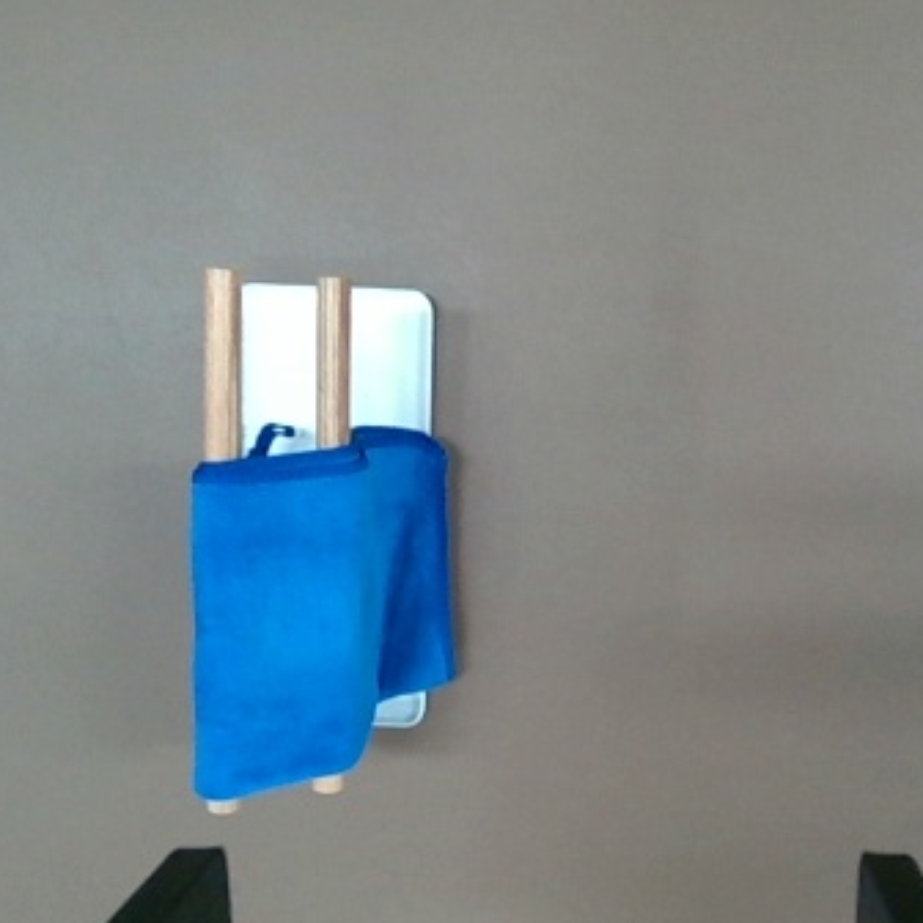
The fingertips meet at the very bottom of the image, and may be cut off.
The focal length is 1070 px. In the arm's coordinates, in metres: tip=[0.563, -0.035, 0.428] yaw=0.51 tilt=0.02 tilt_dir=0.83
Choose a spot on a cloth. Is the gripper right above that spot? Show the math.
Cloth: pixel (322, 619)
Going straight down, the gripper lands at: (576, 564)
Error right in the image ≈ -0.113 m
Error up in the image ≈ -0.008 m
Image right, in the arm's axes = (cos(yaw), sin(yaw)) = (cos(0.51), sin(0.51)) = (0.873, 0.488)
Image up, in the arm's axes = (-sin(yaw), cos(yaw)) = (-0.488, 0.873)
Move = error right * image right + error up * image up = -0.113 * (0.873, 0.488) + (-0.008) * (-0.488, 0.873) = (-0.095, -0.062) m
Goal = tip + move = (0.563, -0.035) + (-0.095, -0.062) = (0.468, -0.097) m
Length of the move = sqrt((-0.095)^2 + (-0.062)^2) = 0.113 m
Lined up (within 0.02 m)? 0.113 >= 0.02, so no
